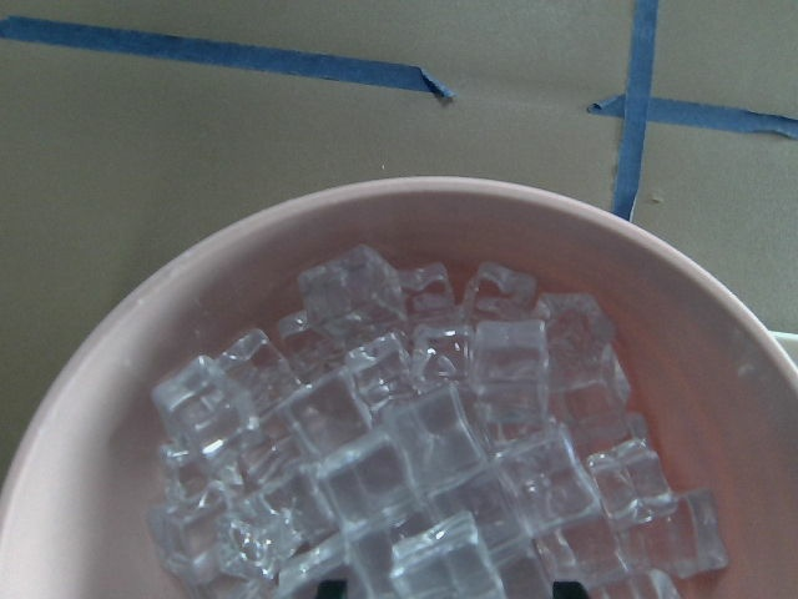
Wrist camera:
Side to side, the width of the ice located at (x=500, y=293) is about 2.1 centimetres.
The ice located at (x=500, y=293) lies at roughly 17.7 centimetres from the camera.
